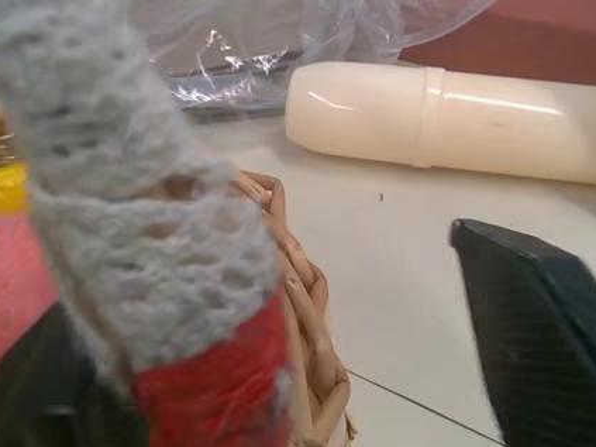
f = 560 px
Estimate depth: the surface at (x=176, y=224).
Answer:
About 58 mm.
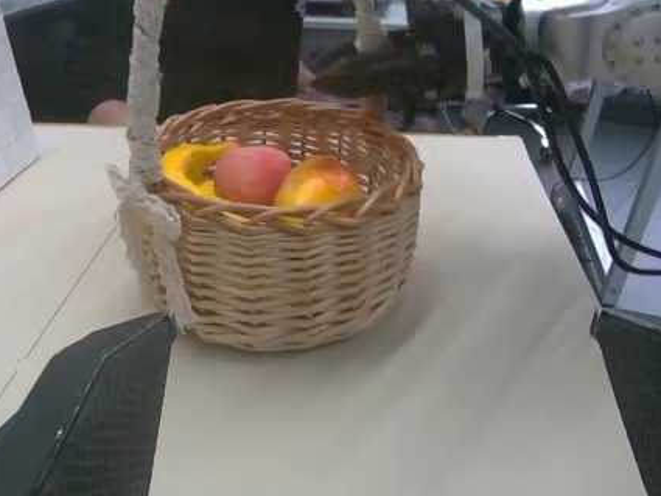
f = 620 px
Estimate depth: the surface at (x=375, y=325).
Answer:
About 422 mm.
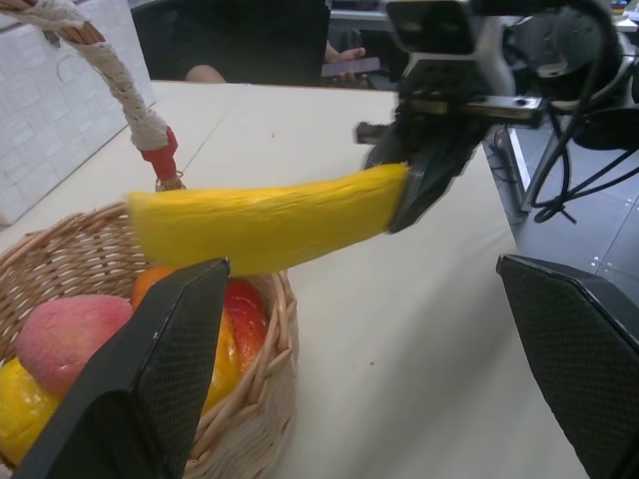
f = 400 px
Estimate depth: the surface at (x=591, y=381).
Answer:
About 67 mm.
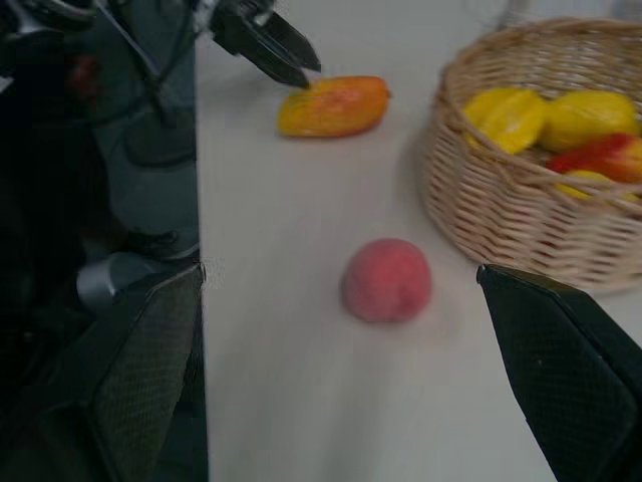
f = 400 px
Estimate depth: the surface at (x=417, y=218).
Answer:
About 324 mm.
